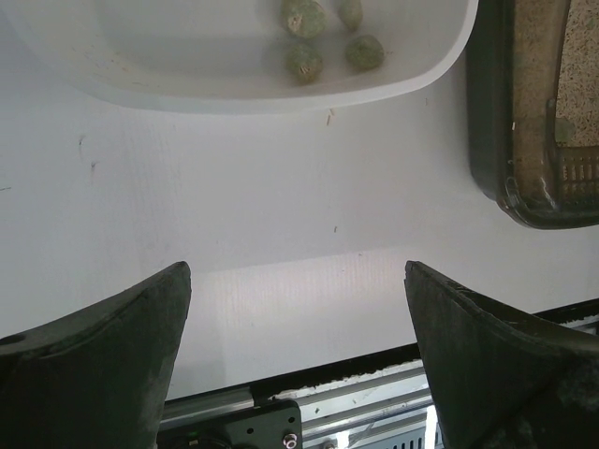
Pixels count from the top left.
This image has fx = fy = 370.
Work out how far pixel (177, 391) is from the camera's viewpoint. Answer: 0.316 m.
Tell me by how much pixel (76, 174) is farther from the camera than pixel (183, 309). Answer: 0.116 m behind.
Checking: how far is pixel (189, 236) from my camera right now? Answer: It's 0.292 m away.
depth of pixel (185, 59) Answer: Somewhere near 0.262 m.
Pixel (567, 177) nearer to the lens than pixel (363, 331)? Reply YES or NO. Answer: YES.
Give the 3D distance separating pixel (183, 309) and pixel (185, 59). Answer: Estimated: 0.198 m.
